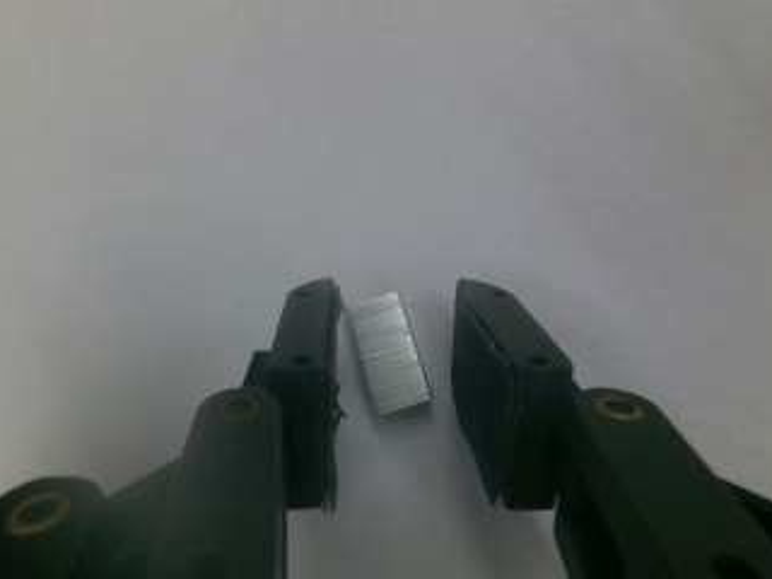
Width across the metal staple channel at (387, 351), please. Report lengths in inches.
0.4 inches

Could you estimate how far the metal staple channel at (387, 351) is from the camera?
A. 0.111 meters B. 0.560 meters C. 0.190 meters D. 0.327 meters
A

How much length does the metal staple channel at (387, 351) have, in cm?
2.3 centimeters

